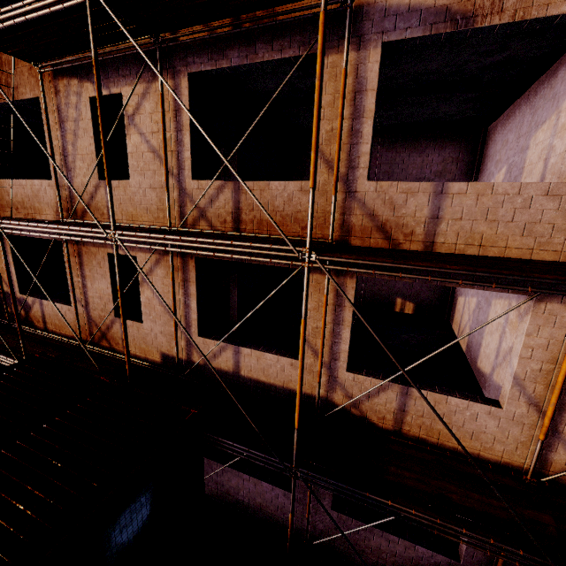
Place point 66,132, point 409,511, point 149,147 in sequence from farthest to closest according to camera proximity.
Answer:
point 66,132, point 149,147, point 409,511

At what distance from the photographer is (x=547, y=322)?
473 centimetres

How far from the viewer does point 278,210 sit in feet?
19.9

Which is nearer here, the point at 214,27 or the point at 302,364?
the point at 302,364

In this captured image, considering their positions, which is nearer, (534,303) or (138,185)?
(534,303)

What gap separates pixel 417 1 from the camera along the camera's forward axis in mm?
4441

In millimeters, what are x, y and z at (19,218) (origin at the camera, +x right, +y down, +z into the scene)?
(-8019, -1954, 8625)

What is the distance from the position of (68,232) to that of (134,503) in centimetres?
531

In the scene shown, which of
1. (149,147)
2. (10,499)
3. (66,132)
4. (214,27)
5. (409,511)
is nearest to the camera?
(10,499)

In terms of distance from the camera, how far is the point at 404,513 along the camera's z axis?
4.55 metres

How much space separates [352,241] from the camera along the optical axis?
5621mm

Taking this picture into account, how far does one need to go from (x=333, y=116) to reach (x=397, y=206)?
205 centimetres

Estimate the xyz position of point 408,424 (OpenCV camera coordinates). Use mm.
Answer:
(2667, 3025, 6031)

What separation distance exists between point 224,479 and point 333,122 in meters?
9.90

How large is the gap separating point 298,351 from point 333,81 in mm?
7174

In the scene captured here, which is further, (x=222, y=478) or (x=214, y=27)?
(x=222, y=478)

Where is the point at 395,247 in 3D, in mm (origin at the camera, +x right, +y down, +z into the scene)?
(2131, -677, 5348)

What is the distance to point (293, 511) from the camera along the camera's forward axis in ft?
17.8

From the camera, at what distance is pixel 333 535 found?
726cm

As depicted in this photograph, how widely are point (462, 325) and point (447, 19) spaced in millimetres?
9057

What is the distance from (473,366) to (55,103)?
14095mm

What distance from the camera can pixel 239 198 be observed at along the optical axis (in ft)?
20.7

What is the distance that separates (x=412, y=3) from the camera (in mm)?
4473
